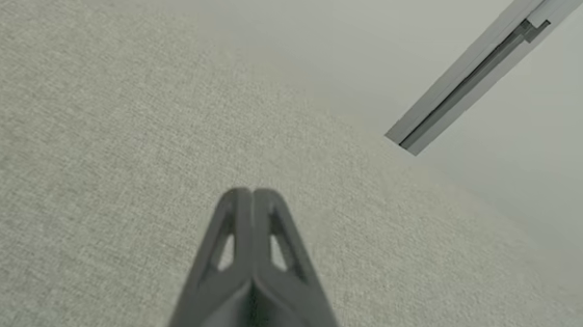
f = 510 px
Guess how far the spot at [579, 17] is from the lens. (Unit: cm) Number only. Answer: 68.0
Which has the larger distance to the camera, the spot at [441, 254] or the spot at [546, 63]? Answer: spot at [546, 63]
I need to know: is the spot at [375, 147] over 29 centimetres from the camera? Return a boolean. Answer: true
Would you say the spot at [297, 182] lies more than 60 centimetres from where the camera is? Return a boolean. Answer: false
